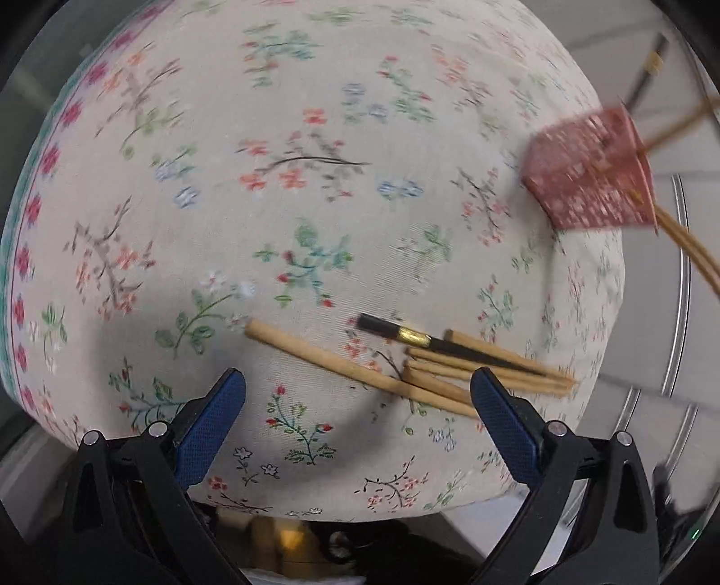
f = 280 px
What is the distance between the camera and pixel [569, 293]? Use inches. about 7.8 inches
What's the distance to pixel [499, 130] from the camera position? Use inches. about 6.0 inches
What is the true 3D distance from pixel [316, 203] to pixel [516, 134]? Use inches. about 6.6 inches
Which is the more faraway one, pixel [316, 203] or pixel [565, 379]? pixel [565, 379]
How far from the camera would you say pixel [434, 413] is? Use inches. about 6.0 inches
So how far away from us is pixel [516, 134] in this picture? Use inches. about 6.3 inches
